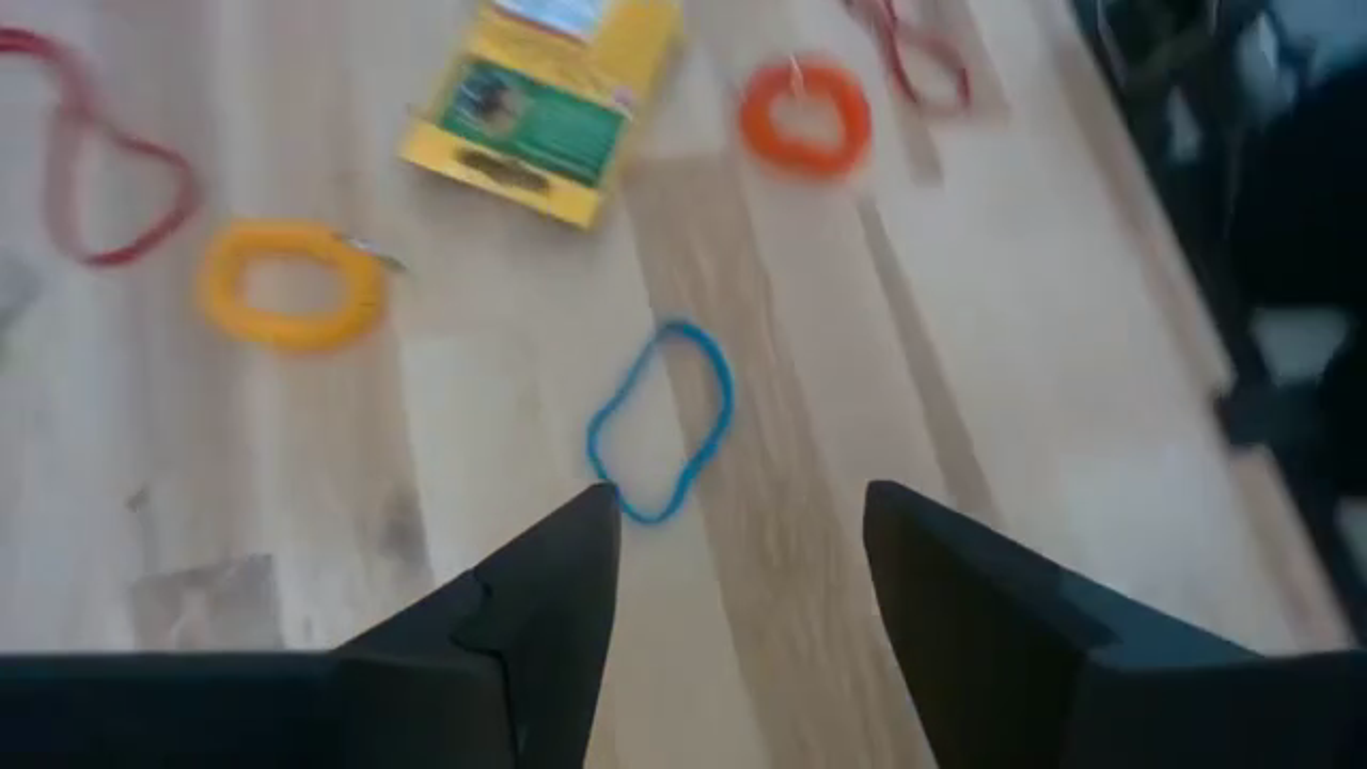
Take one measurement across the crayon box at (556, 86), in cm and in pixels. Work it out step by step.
Physical size ≈ 6.8 cm
Edges: (462, 43), (633, 122)
Size in the image = √((633 − 462)² + (122 − 43)²) = 188 px
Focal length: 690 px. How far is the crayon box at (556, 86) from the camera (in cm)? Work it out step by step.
Depth = focal length × physical size ÷ size in the image = 690 × 6.8 ÷ 188 = 25.0 cm
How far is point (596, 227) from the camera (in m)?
0.251
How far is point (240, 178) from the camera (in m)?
0.233
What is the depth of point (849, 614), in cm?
23.1
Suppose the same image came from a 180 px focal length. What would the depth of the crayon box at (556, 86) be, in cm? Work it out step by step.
Depth = focal length × physical size ÷ size in the image = 180 × 6.8 ÷ 188 = 6.5 cm
